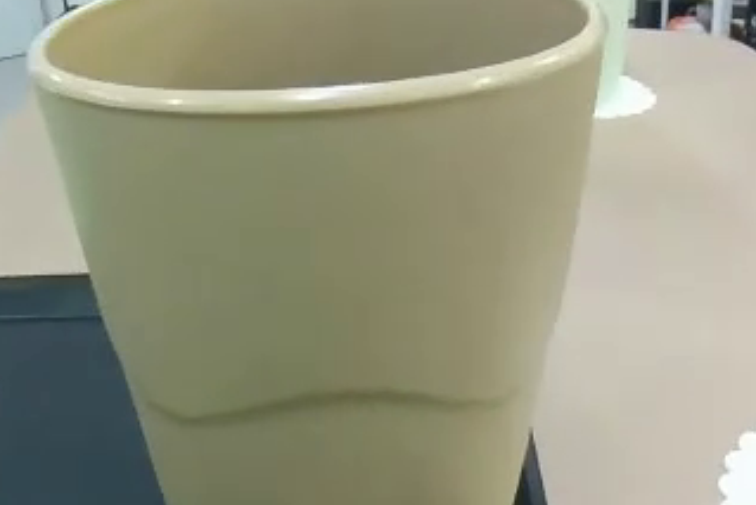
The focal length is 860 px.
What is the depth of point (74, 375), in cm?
31.4
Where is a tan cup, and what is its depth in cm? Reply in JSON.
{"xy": [321, 155], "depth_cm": 9.2}
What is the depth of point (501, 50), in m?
0.14
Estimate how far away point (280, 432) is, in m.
0.12
